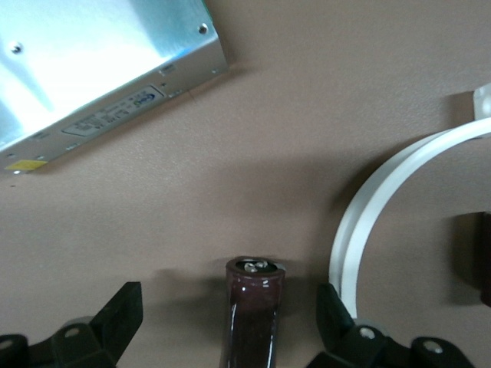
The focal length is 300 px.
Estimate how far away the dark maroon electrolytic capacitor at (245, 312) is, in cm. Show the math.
Actual span ≈ 2.4 cm
Endpoints: (226, 311), (277, 314)
Span in the image = √((277 - 226)² + (314 - 311)²) = 51 px
Depth = focal length · actual span / span in the image = 300 · 2.4 / 51 = 14.1 cm
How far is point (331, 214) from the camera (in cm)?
16.1
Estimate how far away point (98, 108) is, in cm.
13.2
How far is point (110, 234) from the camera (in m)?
0.17
